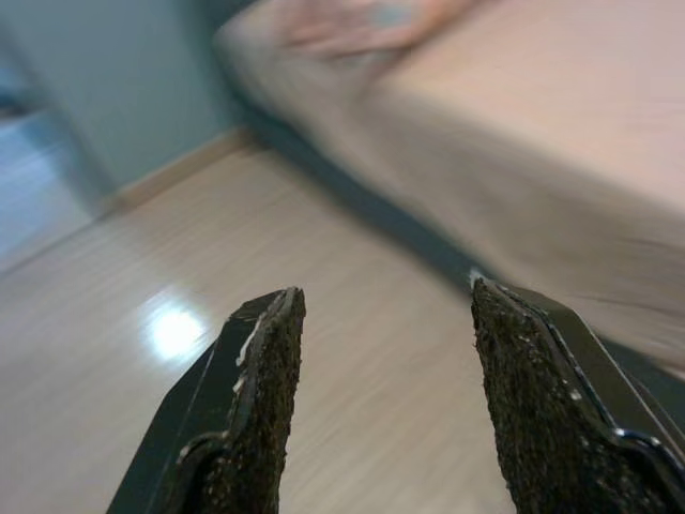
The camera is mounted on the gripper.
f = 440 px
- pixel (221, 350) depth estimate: 0.074m.
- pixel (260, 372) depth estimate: 0.070m.
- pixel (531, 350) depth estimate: 0.074m.
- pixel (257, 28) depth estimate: 0.998m.
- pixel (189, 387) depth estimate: 0.068m.
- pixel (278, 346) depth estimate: 0.084m.
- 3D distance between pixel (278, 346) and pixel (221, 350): 0.013m.
